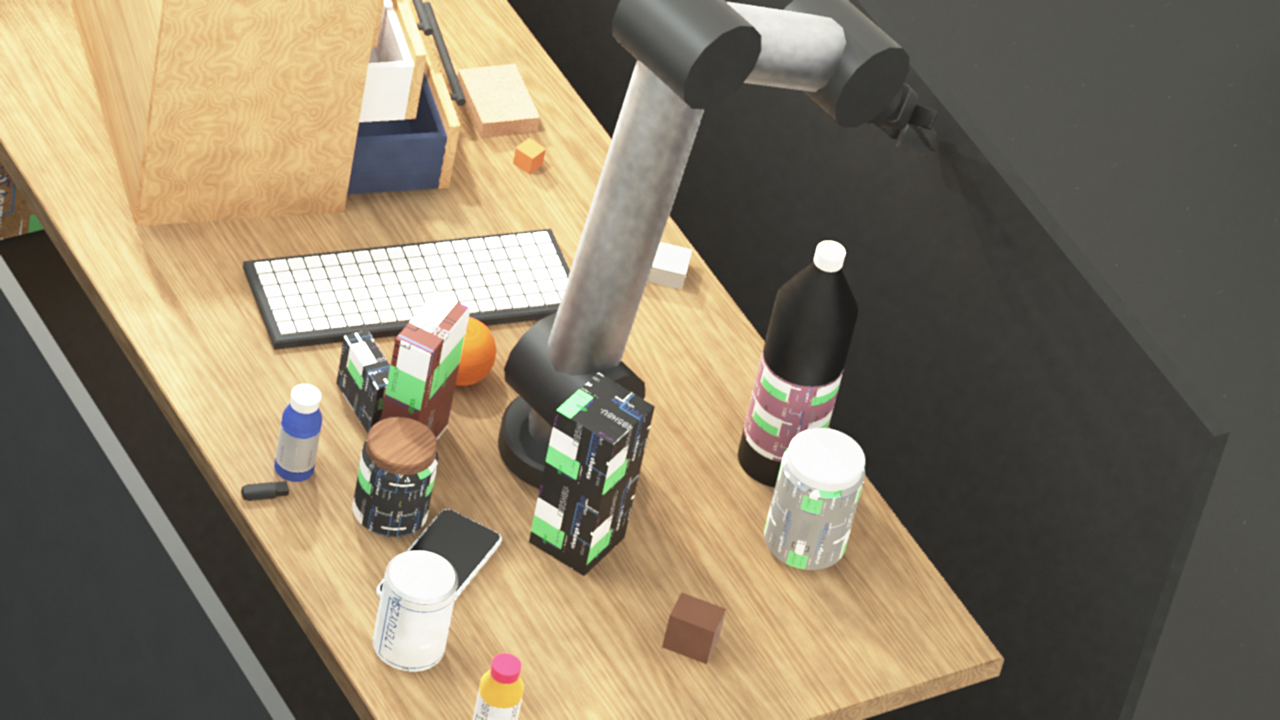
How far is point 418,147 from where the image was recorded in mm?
5724

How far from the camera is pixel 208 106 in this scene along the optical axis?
18.277 ft

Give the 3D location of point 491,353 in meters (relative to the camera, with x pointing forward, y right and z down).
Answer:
(5.542, -0.160, -0.007)

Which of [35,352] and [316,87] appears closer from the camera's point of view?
[35,352]

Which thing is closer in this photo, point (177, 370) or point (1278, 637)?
point (177, 370)

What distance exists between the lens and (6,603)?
18.079ft

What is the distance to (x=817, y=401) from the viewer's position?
5.453m

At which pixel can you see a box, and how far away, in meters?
[363,377], 5.471 meters

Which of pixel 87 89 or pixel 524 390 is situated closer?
pixel 524 390

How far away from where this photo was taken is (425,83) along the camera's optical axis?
5.782 metres

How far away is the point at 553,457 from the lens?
532.4cm

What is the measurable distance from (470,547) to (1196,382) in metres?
1.787

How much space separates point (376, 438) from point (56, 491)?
33.4 centimetres

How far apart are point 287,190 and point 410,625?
0.685 m

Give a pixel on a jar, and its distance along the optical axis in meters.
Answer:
[396, 477], 5.327 meters

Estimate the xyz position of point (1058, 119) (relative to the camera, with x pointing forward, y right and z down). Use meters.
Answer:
(7.256, 0.590, -0.339)

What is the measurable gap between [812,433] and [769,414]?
7.9cm

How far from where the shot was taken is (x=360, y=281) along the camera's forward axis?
5639 millimetres

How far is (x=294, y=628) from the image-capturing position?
6.321 meters
